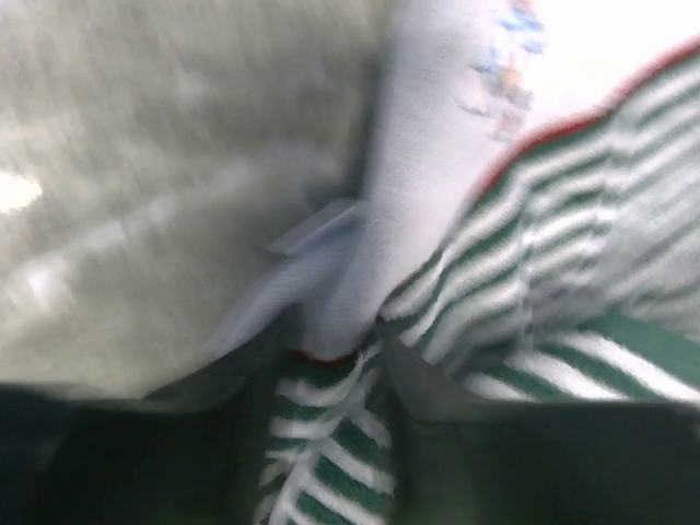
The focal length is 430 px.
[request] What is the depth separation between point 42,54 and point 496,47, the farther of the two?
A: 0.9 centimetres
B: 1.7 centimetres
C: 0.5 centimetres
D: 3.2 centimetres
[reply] D
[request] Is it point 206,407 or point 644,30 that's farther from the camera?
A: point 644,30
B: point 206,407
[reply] A
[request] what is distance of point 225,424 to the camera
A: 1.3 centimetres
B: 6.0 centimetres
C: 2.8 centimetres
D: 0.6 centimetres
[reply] B
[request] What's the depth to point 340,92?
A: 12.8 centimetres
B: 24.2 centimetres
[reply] A
